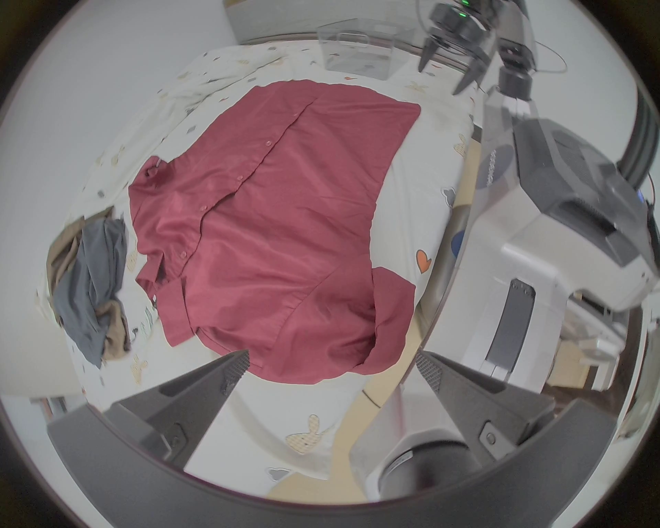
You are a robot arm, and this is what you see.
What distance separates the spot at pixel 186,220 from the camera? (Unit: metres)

0.263

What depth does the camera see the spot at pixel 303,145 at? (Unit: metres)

0.298

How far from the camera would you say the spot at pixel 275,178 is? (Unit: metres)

0.285

